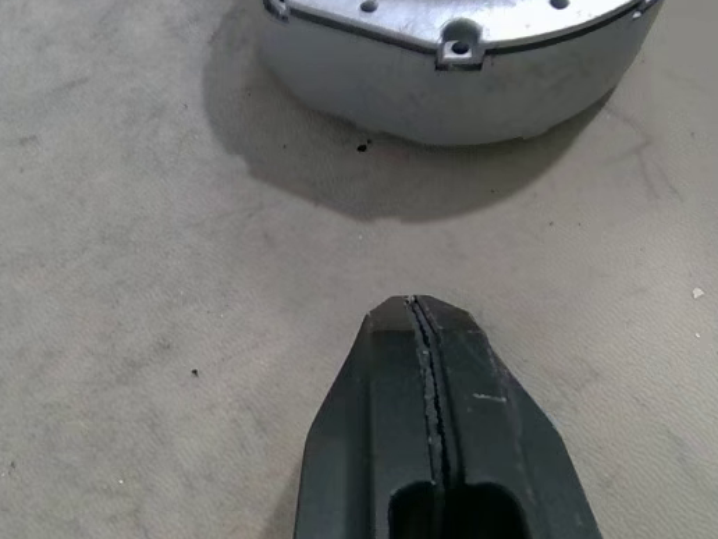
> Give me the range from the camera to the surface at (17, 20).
5.8 in
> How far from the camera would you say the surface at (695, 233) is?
4.1 in
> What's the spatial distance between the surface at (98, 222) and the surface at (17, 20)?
2.9 in
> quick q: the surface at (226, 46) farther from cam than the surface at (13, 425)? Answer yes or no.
Yes
